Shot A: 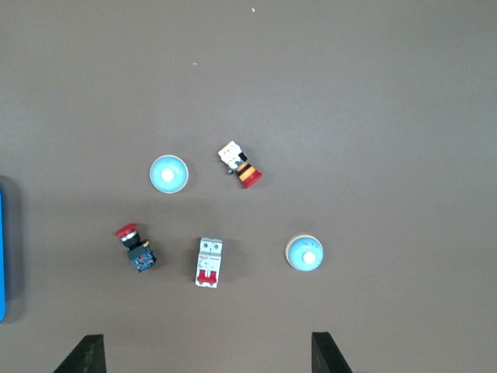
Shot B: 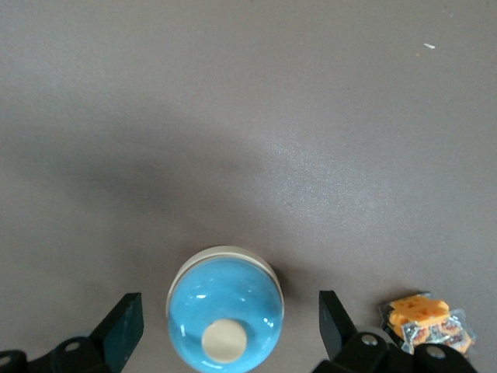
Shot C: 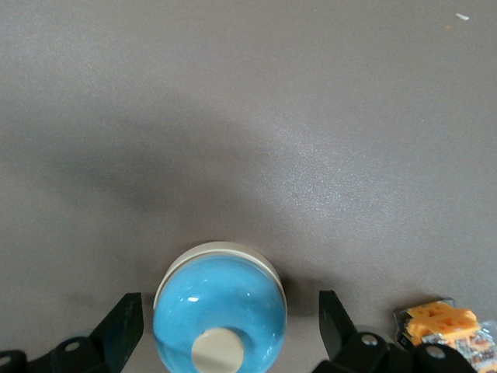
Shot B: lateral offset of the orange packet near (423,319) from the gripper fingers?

right by 98 mm

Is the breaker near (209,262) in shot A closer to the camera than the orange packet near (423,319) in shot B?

no

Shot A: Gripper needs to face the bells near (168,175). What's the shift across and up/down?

left by 85 mm and up by 71 mm

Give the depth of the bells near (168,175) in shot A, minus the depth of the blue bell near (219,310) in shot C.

442 mm

